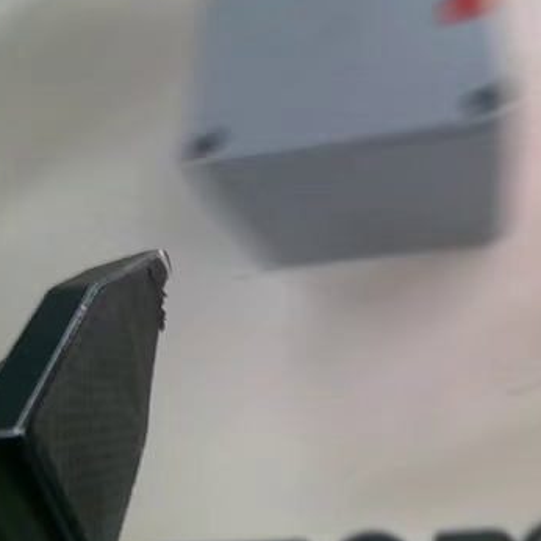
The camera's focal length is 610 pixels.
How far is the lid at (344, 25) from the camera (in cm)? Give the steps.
Actual size ≈ 6.5 cm
Opposite edges: (202, 45), (487, 7)
Size in pixels = √((487 − 202)² + (45 − 7)²) = 288 px
Distance from the camera = focal length × actual size / size in pixels = 610 × 6.5 / 288 = 13.8 cm
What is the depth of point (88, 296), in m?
0.075
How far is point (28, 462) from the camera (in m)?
0.060
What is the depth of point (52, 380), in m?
0.064
